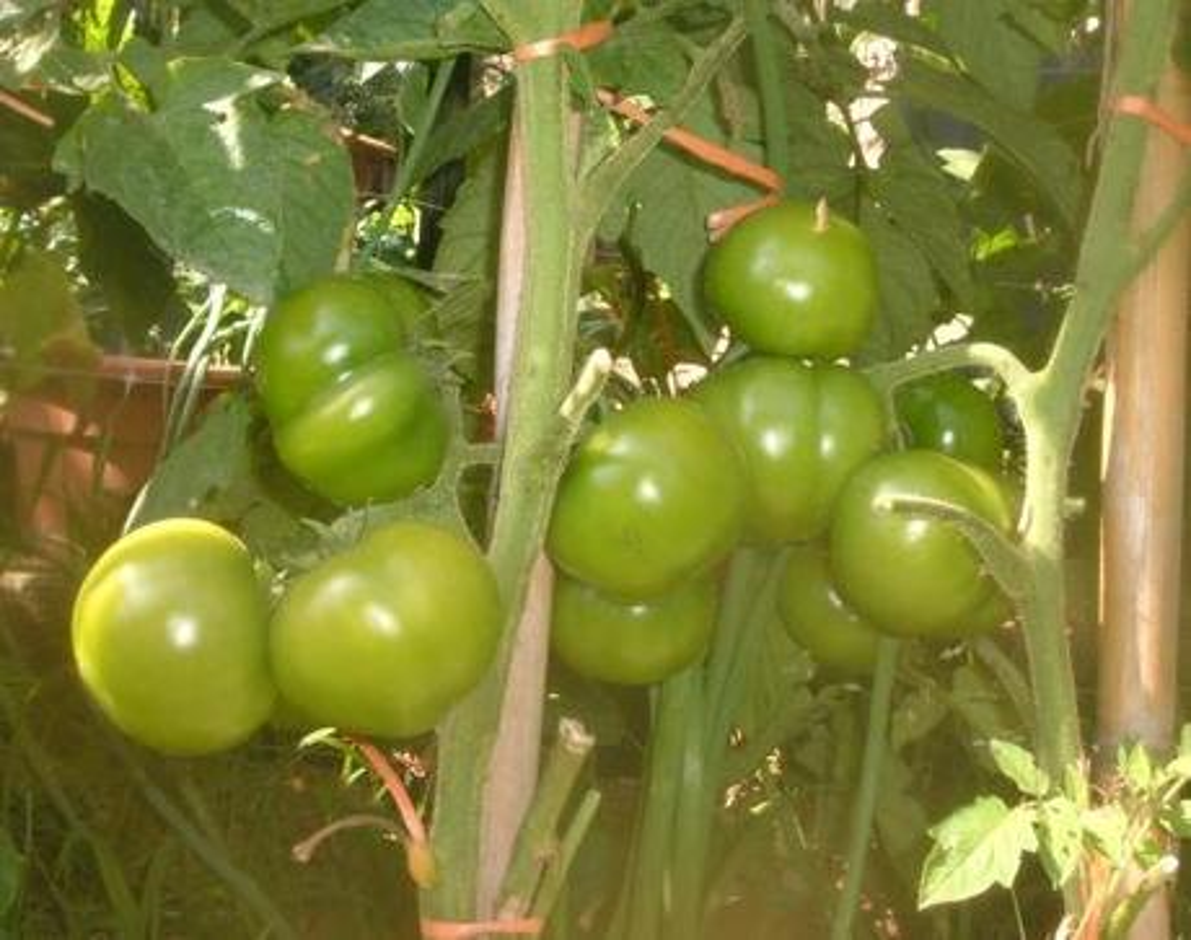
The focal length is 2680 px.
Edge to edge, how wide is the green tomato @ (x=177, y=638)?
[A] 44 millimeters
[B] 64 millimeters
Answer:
B
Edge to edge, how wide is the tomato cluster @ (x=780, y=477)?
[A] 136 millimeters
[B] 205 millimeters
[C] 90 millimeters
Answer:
A
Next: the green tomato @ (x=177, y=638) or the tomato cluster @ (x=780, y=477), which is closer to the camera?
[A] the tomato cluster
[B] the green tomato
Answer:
B
